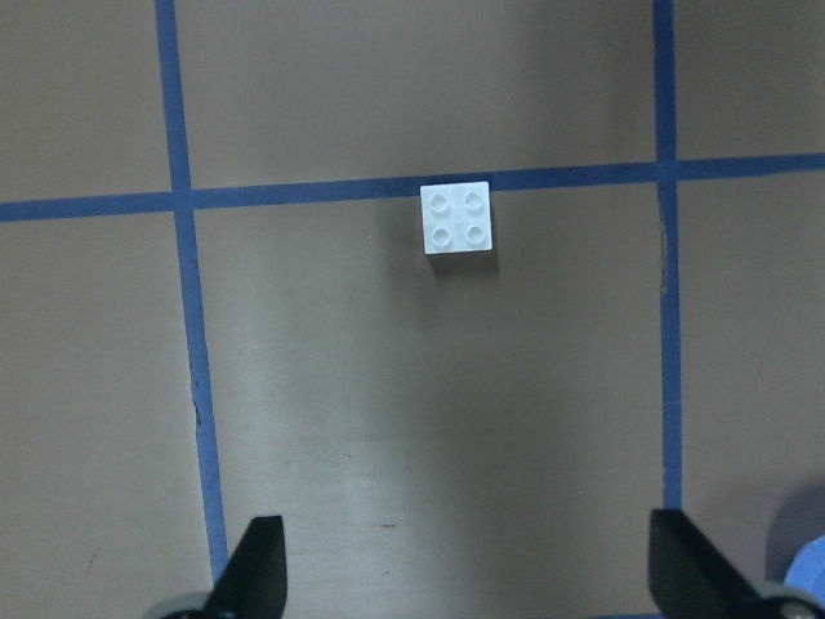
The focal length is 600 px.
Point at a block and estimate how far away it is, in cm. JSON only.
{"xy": [456, 218], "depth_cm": 27.8}
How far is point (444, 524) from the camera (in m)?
0.320
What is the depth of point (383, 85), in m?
0.291
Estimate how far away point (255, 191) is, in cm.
29.8
